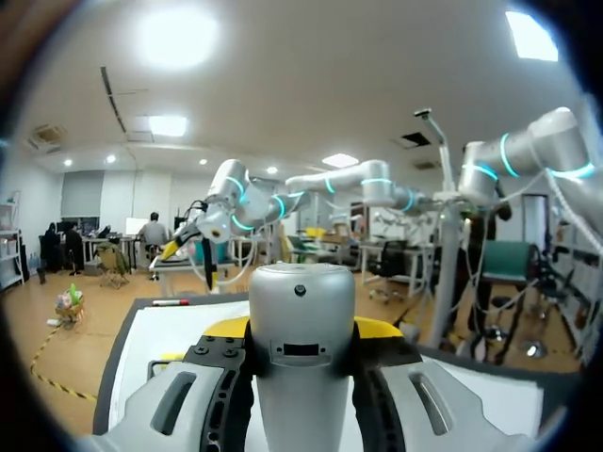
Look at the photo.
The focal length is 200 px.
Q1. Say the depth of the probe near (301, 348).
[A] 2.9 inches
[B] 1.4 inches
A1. [A]

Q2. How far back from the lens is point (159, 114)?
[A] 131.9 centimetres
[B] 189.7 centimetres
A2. [B]

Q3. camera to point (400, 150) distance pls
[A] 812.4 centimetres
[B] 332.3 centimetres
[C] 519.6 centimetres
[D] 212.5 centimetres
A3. [B]

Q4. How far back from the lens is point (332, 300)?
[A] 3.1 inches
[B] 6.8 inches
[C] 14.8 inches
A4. [A]

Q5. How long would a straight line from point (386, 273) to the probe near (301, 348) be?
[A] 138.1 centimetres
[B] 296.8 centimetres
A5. [B]

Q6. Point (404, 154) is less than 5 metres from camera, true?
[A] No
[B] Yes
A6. [B]

